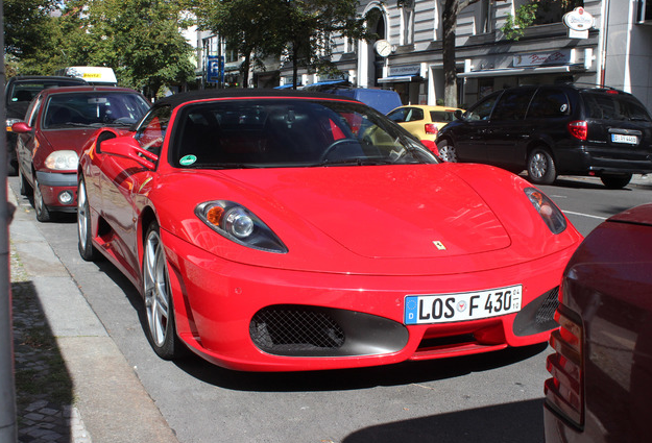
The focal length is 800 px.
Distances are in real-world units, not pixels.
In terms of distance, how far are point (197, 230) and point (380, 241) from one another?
0.80m

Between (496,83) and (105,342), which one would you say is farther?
(496,83)

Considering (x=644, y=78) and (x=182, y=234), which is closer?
(x=182, y=234)

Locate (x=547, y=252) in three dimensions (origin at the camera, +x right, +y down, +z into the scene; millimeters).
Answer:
(1005, 142, 3634)

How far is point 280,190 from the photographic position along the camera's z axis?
12.7ft

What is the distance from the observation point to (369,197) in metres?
3.82

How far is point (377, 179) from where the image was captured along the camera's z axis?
13.5 ft

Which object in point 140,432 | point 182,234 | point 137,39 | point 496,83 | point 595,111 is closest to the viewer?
point 140,432

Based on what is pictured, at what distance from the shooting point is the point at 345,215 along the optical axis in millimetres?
3619

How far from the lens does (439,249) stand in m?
3.43

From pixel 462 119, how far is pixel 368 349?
12.9m

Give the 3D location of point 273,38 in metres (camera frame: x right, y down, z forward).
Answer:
(-1.94, -6.85, 29.78)

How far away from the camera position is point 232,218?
3492mm

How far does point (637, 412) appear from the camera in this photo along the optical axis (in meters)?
1.47

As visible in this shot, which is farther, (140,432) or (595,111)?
(595,111)

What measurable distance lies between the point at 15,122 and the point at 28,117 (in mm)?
175

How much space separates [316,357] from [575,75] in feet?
76.0

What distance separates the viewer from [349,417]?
3.20 m

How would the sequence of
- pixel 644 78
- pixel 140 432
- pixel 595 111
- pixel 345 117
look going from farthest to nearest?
pixel 644 78 > pixel 595 111 > pixel 345 117 > pixel 140 432

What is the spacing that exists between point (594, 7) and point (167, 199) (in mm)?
22339

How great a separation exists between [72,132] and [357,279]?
6.23 meters

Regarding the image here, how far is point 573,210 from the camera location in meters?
10.2

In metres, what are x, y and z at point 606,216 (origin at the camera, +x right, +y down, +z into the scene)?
(3.43, -0.06, 9.77)
